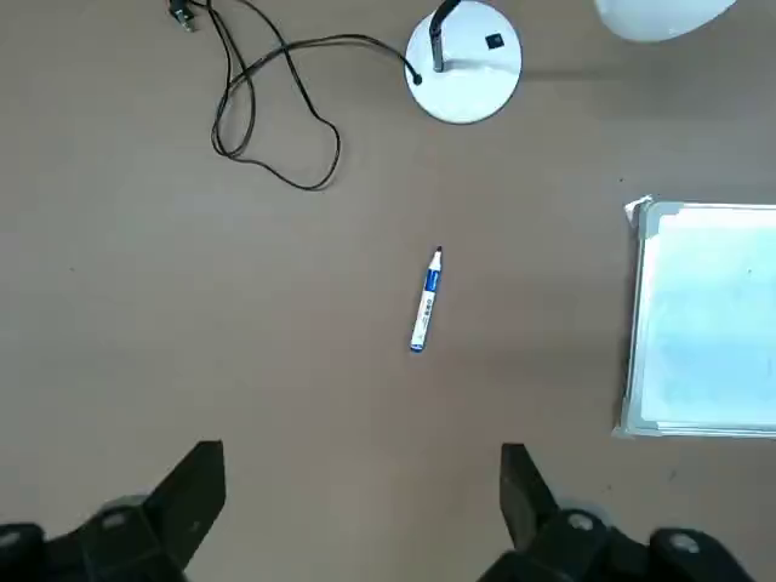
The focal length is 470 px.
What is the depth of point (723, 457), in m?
0.614
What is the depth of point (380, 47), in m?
0.573
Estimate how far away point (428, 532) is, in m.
0.643
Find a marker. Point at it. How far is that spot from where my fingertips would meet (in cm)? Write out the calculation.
Where the fingertips would meet: at (365, 450), depth ≈ 15.6 cm
Marker: at (426, 304), depth ≈ 59.4 cm
Ahead = object depth - fingertip depth = 59.4 - 15.6 = 43.8 cm
Right of the fingertips ≈ 5.4 cm
Down from the fingertips ≈ -4.2 cm
Straight-line distance = √(ahead² + right² + down²) = √(43.8² + 5.4² + (-4.2)²) = 44.3 cm
